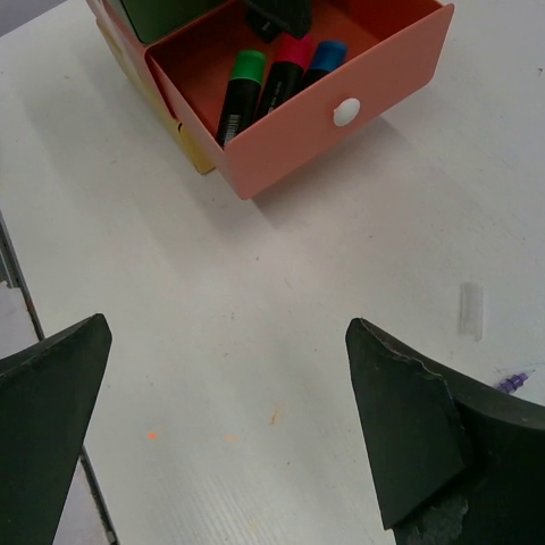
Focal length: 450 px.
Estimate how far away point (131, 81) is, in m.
0.522
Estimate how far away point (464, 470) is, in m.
0.071
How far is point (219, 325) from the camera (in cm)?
37.4
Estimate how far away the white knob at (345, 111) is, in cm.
28.6
